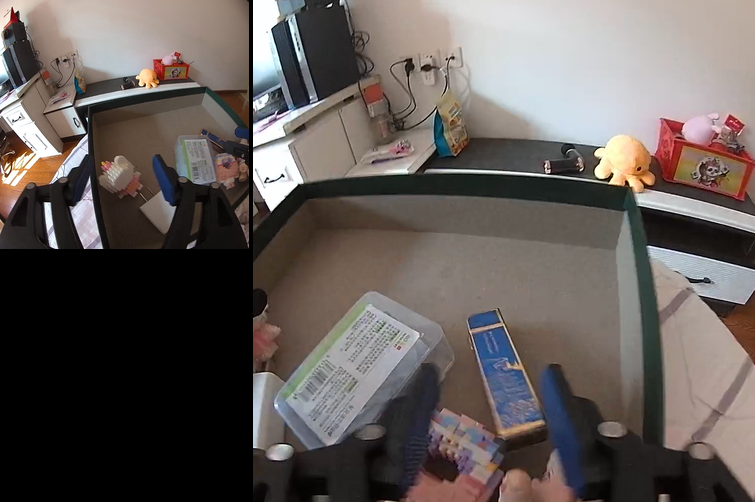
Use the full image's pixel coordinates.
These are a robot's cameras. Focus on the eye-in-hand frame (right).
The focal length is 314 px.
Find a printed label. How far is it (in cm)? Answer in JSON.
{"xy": [365, 363], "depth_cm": 14.1}
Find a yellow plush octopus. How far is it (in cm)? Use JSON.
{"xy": [622, 158], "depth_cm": 79.0}
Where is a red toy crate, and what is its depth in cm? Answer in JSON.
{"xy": [704, 161], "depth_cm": 75.8}
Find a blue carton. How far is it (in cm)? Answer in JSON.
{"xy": [504, 369], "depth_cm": 14.5}
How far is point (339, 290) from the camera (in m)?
0.22
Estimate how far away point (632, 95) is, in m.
0.85
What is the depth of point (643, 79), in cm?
79.0
